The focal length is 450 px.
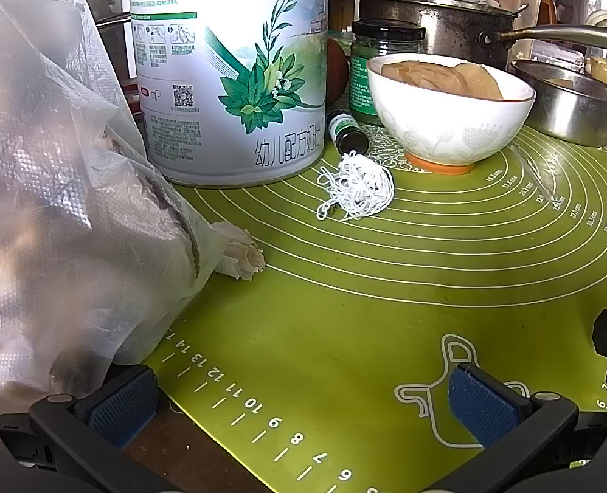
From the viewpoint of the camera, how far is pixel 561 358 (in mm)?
199

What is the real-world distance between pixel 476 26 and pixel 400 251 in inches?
11.06

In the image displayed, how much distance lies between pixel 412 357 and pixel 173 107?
0.707 ft

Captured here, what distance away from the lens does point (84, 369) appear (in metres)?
0.161

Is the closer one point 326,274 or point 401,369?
point 401,369

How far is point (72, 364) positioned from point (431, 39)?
1.321 feet

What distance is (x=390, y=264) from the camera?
258 millimetres

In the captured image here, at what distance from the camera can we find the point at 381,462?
0.158 meters

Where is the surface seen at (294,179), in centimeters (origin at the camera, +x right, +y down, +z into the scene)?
(-0.7, -5.0, 33.9)

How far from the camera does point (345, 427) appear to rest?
172 mm

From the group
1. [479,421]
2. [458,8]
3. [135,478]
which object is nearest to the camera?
[135,478]

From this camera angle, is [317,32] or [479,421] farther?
[317,32]

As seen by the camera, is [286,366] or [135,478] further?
[286,366]

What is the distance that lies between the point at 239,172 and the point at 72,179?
177 mm

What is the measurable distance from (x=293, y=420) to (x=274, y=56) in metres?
0.218

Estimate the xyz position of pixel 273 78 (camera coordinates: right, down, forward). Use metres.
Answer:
(-0.020, -0.110, 0.289)

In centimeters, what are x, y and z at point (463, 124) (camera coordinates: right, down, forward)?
(10.8, -8.4, 29.5)

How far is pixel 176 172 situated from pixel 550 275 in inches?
10.17

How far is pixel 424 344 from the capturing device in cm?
21.0

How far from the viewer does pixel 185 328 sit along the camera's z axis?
218 mm

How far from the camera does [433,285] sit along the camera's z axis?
0.798ft

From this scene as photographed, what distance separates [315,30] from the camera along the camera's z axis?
11.54 inches

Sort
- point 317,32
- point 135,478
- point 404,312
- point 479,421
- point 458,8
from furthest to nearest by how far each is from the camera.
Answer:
1. point 458,8
2. point 317,32
3. point 404,312
4. point 479,421
5. point 135,478
